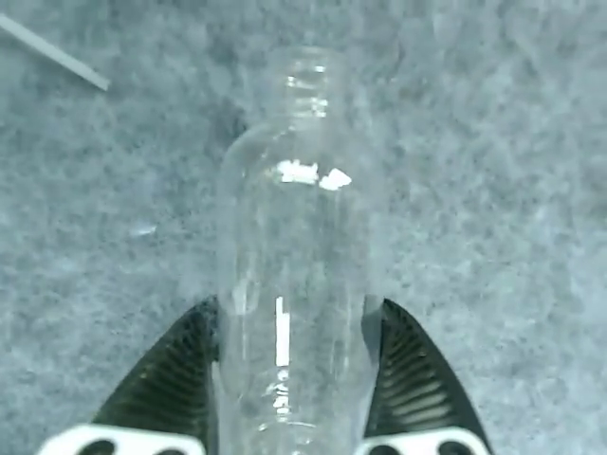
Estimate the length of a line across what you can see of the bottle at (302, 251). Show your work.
Physical span ~ 4.4 cm
Endpoints: (218, 251), (374, 251)
Apparent span = 374 - 218 = 156 px
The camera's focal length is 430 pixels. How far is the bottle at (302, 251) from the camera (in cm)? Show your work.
Distance from the camera = focal length * physical span / apparent span = 430 * 4.4 / 156 = 12.1 cm
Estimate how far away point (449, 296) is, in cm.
13.0
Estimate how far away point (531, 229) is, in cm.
12.5
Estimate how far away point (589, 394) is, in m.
0.137
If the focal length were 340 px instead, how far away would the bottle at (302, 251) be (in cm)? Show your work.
Distance from the camera = focal length * physical span / apparent span = 340 * 4.4 / 156 = 9.6 cm
